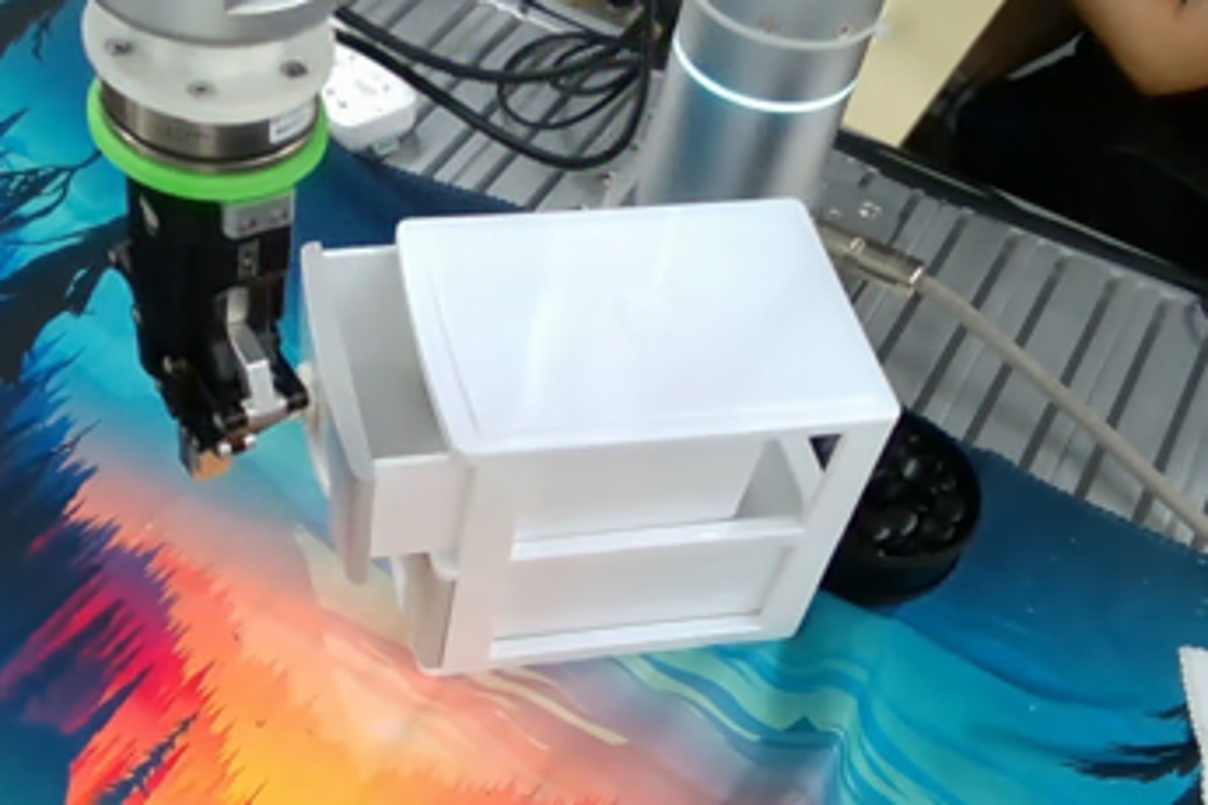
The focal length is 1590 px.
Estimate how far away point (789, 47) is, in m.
0.99
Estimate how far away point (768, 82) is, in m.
1.01
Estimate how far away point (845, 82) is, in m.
1.04
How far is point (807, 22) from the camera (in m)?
0.98
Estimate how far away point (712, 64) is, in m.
1.03
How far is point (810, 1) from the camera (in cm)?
96.5
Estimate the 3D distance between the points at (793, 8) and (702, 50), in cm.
7.6
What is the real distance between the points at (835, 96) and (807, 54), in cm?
5.1
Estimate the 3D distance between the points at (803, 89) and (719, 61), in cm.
5.7
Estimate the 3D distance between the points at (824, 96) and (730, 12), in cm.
8.8
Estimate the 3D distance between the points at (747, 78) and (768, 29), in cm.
3.9
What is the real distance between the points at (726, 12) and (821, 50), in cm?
6.4
